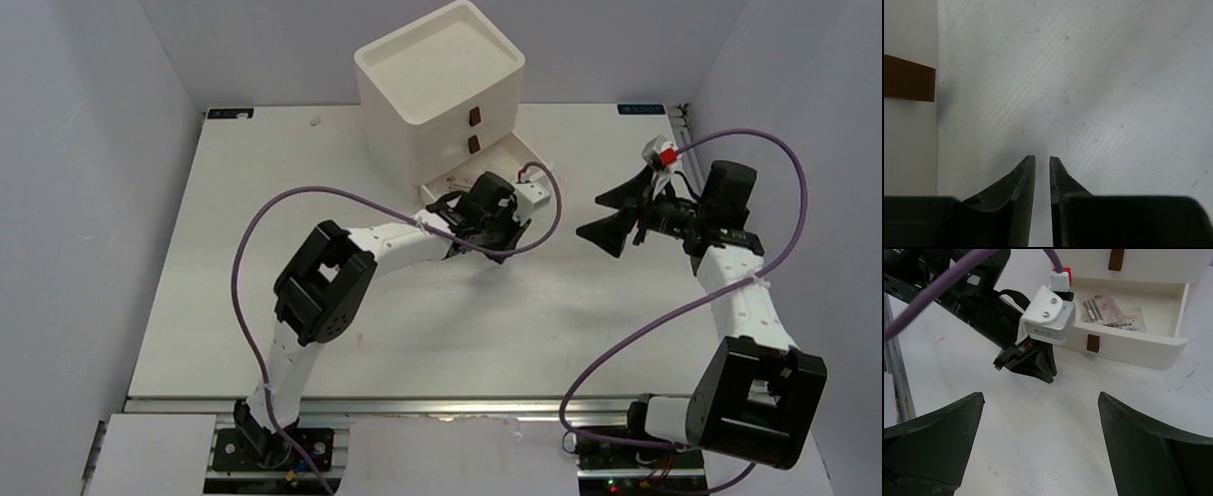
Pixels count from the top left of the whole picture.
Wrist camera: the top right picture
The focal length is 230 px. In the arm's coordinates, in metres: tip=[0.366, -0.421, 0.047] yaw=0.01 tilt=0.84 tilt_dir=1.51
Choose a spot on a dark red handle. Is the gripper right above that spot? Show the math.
Dark red handle: at (906, 77)
Going straight down, the gripper lands at: (1040, 156)
Gap right in the image ≈ -0.072 m
Gap up in the image ≈ 0.048 m
Image right, in the arm's axes = (cos(yaw), sin(yaw)) = (cos(0.01), sin(0.01)) = (1.000, 0.010)
Image up, in the arm's axes = (-sin(yaw), cos(yaw)) = (-0.010, 1.000)
Move = gap right × image right + gap up × image up = -0.072 × (1.000, 0.010) + 0.048 × (-0.010, 1.000) = (-0.072, 0.047) m
Goal = tip + move = (0.366, -0.421) + (-0.072, 0.047) = (0.294, -0.374) m
Distance to move = √((-0.072)² + 0.047²) = 0.086 m
Lined up (within 0.02 m)? 0.086 ≥ 0.02, so no
